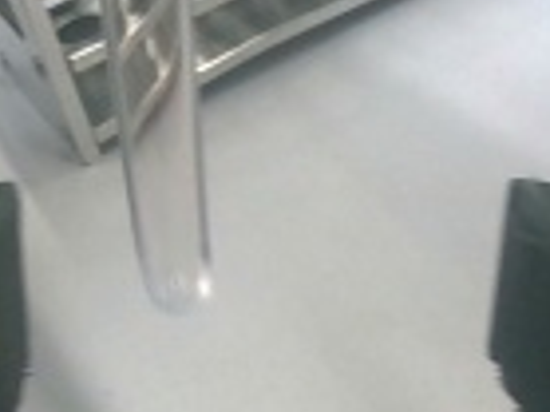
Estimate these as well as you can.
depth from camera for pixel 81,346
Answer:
246 mm.
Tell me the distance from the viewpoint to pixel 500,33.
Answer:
About 332 mm.
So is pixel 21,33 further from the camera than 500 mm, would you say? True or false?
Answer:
false
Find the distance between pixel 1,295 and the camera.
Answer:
I'd say 91 mm.
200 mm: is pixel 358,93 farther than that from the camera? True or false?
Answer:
true
